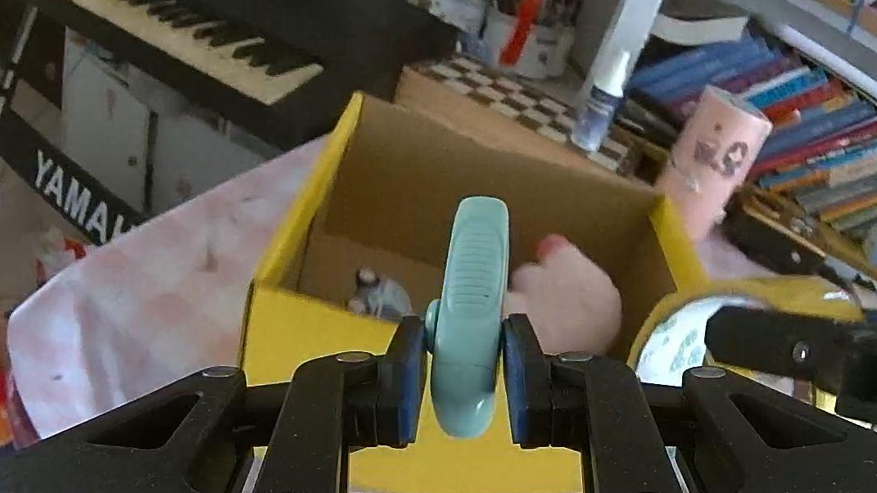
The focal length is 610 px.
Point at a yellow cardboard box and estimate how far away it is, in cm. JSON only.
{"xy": [387, 184], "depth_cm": 44.1}
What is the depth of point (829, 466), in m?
0.06
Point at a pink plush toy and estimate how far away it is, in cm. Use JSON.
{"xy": [565, 296], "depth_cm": 37.9}
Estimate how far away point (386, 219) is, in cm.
45.5
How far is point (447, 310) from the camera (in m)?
0.14
